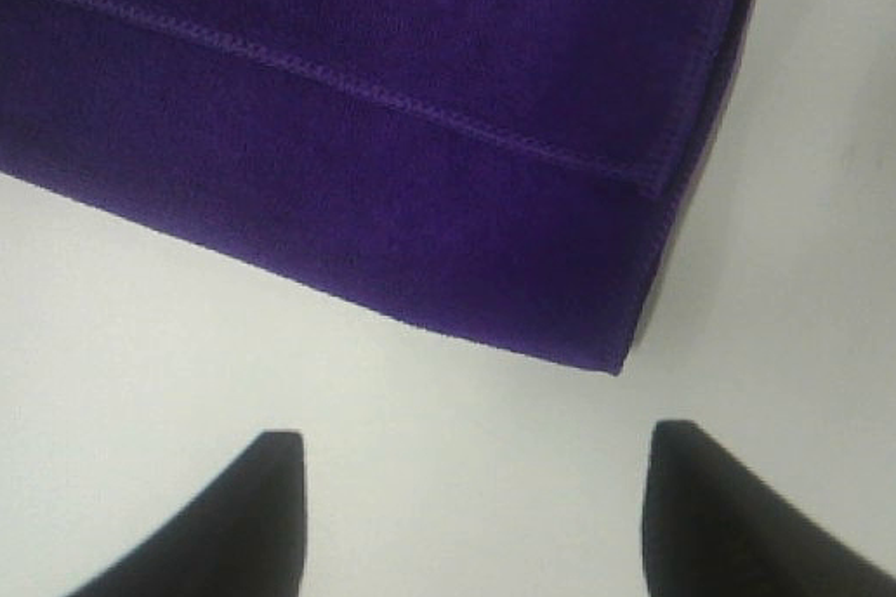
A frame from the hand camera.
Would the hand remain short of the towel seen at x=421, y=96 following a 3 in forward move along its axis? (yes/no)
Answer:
Yes
